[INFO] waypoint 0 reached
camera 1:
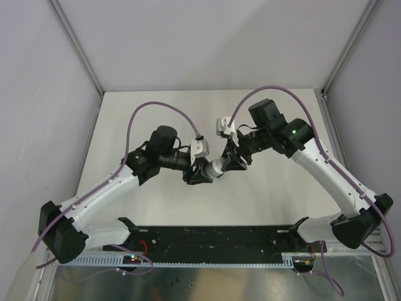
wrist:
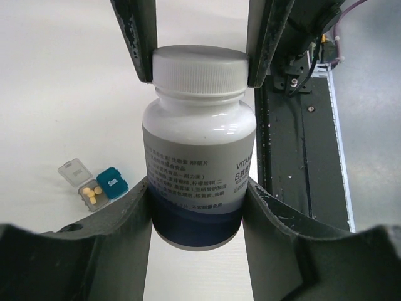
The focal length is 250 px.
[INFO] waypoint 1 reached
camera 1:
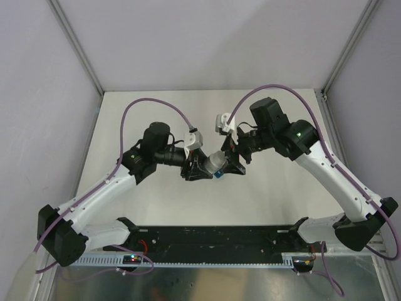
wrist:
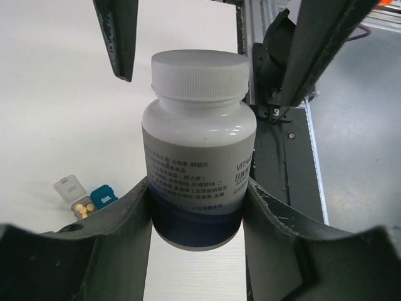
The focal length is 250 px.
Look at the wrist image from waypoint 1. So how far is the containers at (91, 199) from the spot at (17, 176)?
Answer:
around 11.8 cm
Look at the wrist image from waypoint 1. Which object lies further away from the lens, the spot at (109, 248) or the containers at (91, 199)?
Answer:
the containers at (91, 199)
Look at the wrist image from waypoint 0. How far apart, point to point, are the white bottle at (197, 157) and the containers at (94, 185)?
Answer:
around 29.0 cm
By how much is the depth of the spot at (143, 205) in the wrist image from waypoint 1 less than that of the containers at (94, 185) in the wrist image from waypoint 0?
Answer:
22.1 cm
